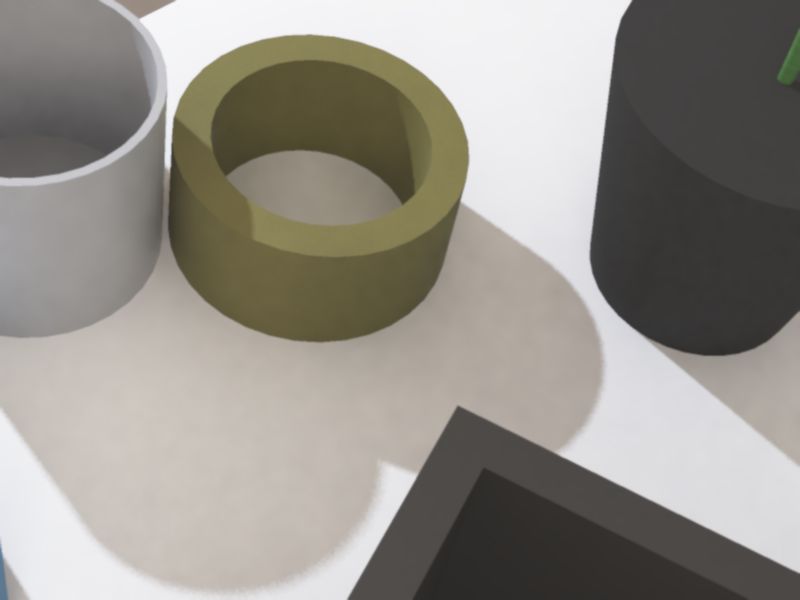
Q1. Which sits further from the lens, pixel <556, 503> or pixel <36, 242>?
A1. Pixel <36, 242>.

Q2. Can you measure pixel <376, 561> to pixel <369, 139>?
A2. 0.251 m.

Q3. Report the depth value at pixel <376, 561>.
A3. 0.352 m.

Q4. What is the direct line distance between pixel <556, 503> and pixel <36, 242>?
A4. 0.197 m.

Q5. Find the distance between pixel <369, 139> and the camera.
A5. 0.573 m.

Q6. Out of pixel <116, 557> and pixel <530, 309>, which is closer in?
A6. Pixel <116, 557>.

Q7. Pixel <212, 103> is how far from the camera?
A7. 0.528 m.

